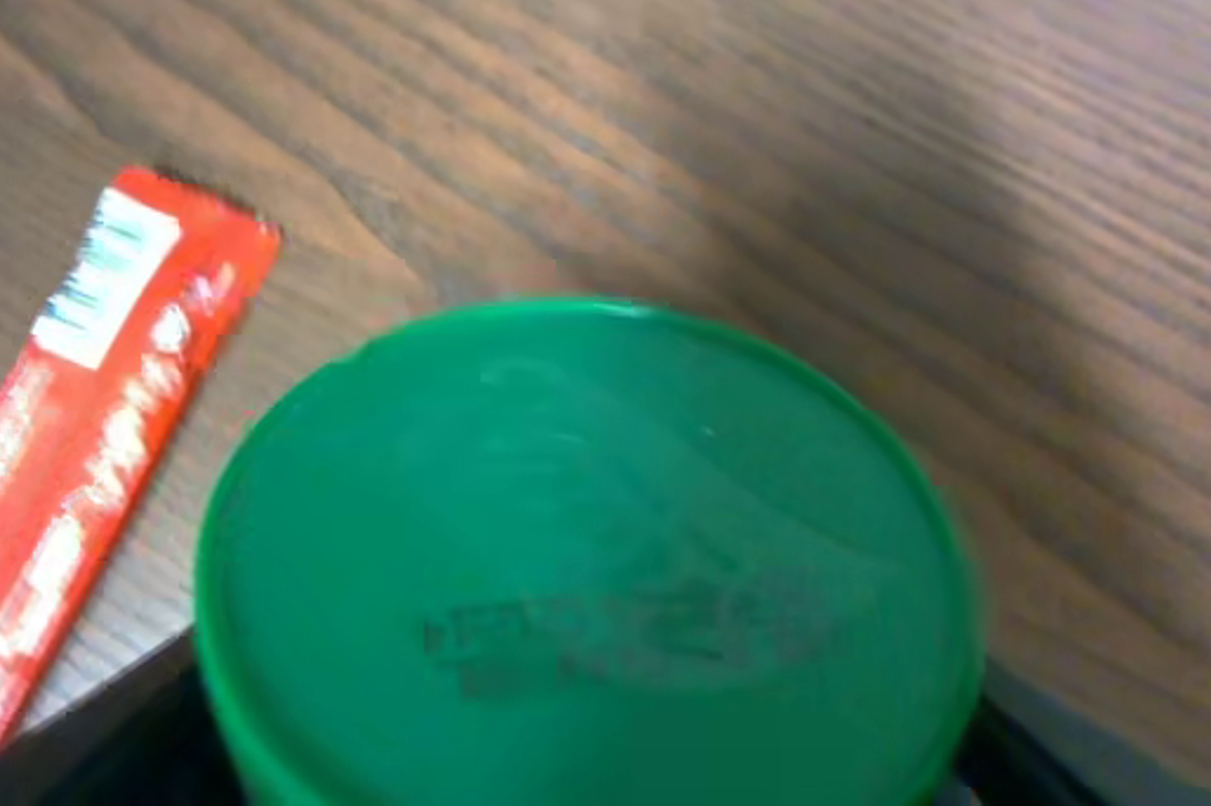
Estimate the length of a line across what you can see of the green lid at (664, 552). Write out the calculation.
True span ≈ 7.0 cm
Edge pixels: (201, 552), (960, 552)
Span in the image = 960 - 201 = 759 px
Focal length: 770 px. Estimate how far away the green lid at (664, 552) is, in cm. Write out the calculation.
Depth = focal length * true span / span in the image = 770 * 7.0 / 759 = 7.1 cm
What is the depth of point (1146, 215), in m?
0.17
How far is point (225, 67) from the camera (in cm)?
17.0
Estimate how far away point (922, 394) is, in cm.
15.8
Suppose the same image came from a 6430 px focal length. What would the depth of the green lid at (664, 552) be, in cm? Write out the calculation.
Depth = focal length * true span / span in the image = 6430 * 7.0 / 759 = 59.3 cm
